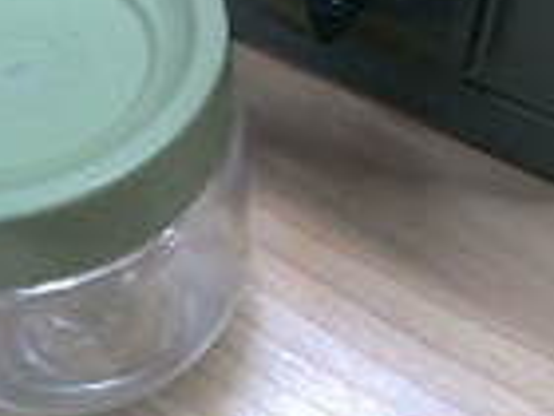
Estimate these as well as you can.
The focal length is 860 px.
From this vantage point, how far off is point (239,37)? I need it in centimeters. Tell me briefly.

Looking through the camera, point (239,37) is about 26.9 cm away.

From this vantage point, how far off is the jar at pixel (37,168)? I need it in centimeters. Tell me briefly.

Looking through the camera, the jar at pixel (37,168) is about 14.0 cm away.

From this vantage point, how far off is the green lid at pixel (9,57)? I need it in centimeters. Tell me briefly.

Looking through the camera, the green lid at pixel (9,57) is about 15.7 cm away.

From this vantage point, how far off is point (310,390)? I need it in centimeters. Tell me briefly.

Looking through the camera, point (310,390) is about 20.4 cm away.

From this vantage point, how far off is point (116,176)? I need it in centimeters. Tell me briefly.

Looking through the camera, point (116,176) is about 13.3 cm away.

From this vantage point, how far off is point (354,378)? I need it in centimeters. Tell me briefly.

Looking through the camera, point (354,378) is about 20.6 cm away.

